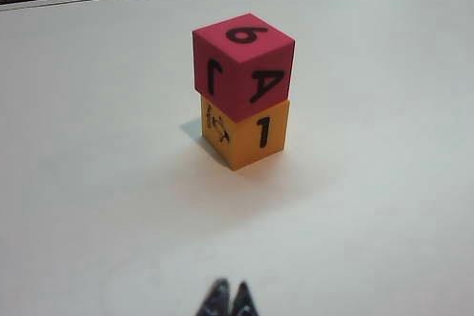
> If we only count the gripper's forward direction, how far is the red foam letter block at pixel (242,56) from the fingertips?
Close to 20.0 centimeters.
